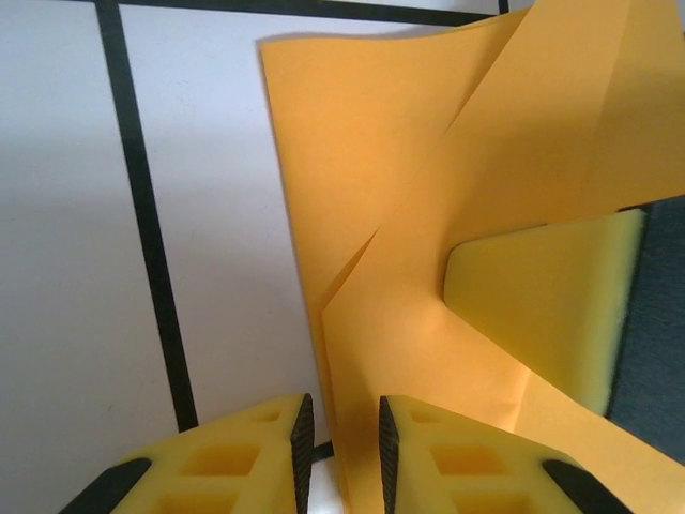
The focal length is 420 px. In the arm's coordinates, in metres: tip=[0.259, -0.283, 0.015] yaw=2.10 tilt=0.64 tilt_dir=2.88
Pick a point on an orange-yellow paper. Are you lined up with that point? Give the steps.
Orange-yellow paper: pixel (426, 145)
Going straight down, the gripper lands at: (336, 406)
Gap right in the image ~ 0.026 m
Gap up in the image ~ 0.062 m
Image right, in the arm's axes = (cos(yaw), sin(yaw)) = (cos(2.10), sin(2.10)) = (-0.505, 0.863)
Image up, in the arm's axes = (-sin(yaw), cos(yaw)) = (-0.863, -0.505)
Move = gap right * image right + gap up * image up = 0.026 * (-0.505, 0.863) + 0.062 * (-0.863, -0.505) = (-0.067, -0.009) m
New position = tip + move = (0.259, -0.283) + (-0.067, -0.009) = (0.192, -0.292) m
Length of the move = sqrt((-0.067)**2 + (-0.009)**2) = 0.068 m
Lined up (within 0.02 m)? 0.068 >= 0.02, so no
